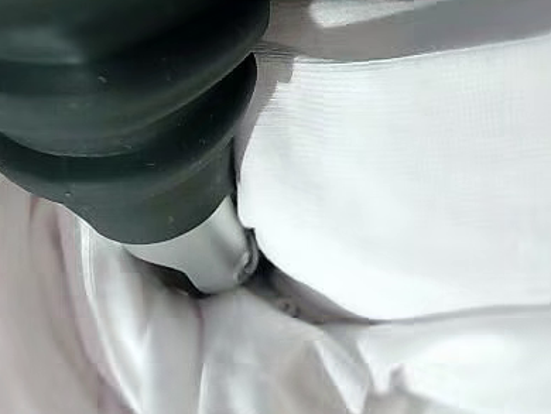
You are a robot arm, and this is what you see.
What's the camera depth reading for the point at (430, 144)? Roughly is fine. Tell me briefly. That's 61mm.
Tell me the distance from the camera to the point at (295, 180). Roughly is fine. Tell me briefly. It's roughly 73mm from the lens.
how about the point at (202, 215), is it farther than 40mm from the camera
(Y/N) Y
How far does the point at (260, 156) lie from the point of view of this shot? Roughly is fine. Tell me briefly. Somewhere near 73mm.
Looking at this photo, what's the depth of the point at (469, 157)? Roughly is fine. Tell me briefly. About 60mm.
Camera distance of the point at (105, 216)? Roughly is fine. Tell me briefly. The camera is 71mm from the point at (105, 216).
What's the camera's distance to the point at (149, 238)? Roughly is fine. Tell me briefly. 76mm from the camera.
